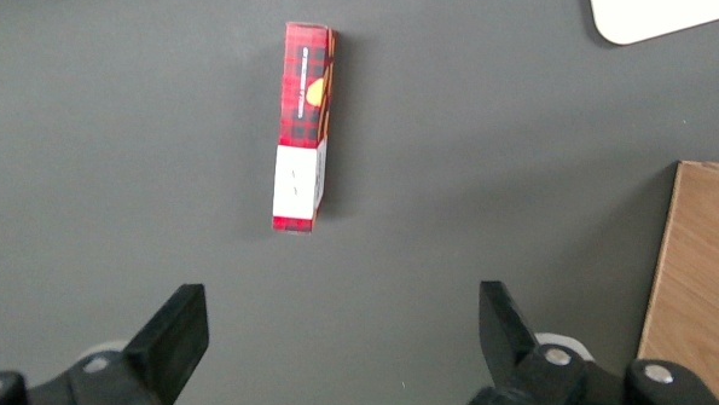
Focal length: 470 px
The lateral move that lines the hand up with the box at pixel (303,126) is 5.6 centimetres to the left.
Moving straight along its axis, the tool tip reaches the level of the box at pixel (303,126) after 31.2 centimetres.
